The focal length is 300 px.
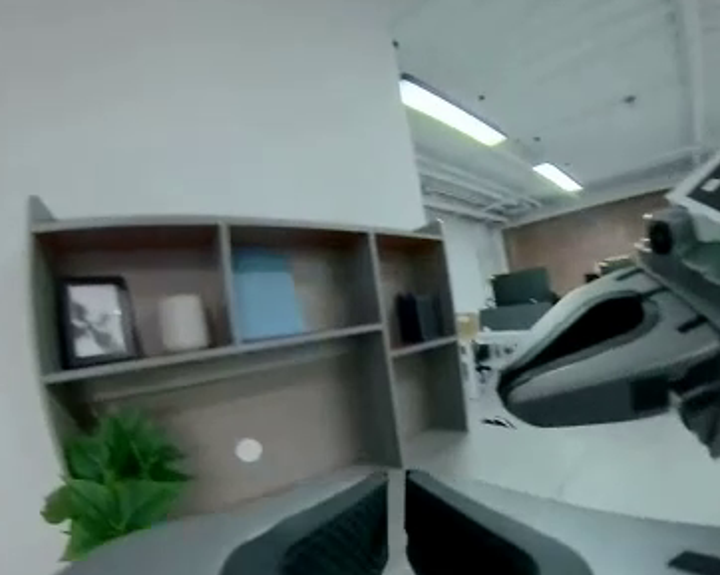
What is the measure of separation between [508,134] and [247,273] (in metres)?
3.409

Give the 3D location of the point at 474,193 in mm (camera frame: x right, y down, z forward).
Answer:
(1744, -1486, 4383)

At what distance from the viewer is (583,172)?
3658 mm

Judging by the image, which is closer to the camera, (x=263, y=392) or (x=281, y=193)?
(x=263, y=392)

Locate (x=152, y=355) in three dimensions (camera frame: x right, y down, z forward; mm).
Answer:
(-393, 117, 499)

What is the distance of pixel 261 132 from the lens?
0.696 m

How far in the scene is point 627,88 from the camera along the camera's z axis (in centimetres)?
192.0

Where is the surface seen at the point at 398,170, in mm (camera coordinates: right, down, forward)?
(120, -380, 936)

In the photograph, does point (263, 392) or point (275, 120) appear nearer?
point (263, 392)

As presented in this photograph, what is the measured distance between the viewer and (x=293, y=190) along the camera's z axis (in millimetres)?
726

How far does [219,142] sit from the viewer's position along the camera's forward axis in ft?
2.088

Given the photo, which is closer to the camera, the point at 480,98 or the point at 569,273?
the point at 480,98

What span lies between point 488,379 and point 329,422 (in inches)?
138.31

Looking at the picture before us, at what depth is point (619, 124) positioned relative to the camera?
8.035 feet

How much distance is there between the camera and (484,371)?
148.90 inches

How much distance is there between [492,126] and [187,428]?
265.5 cm

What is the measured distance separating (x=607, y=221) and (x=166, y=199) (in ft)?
18.030

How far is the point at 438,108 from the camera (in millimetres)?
1895

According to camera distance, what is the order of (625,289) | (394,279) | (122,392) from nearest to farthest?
(625,289), (122,392), (394,279)

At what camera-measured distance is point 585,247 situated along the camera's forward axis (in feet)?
13.597

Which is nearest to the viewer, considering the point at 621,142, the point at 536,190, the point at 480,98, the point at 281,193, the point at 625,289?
the point at 625,289

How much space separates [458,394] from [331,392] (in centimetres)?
36.9

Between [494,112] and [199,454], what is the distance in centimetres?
331.2
